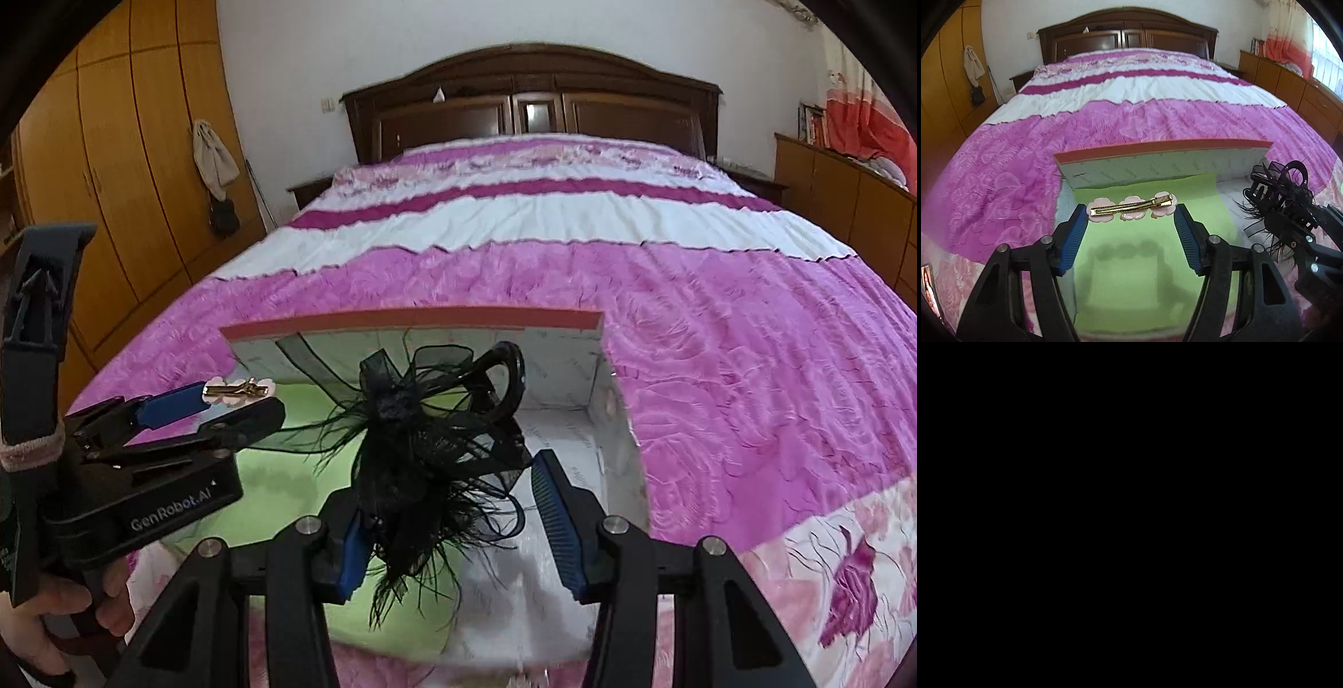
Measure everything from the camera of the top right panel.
line length the open box at 1158,163 to the dark wooden headboard at 1129,36 = 68.3 inches
d(the spot at 1169,47, the spot at 1103,48) = 27.5 inches
the spot at 1153,75–the spot at 1040,83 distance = 24.4 inches
range the spot at 1189,280 to the spot at 1113,268 = 3.2 inches
the open box at 1158,163 distance from lens = 6.7 inches
distance camera to the dark wooden headboard at 1129,36 = 49.7 inches
the spot at 1239,163 depth estimate = 7.3 inches
the spot at 1040,83 or the spot at 1103,48 farther away = The spot at 1103,48
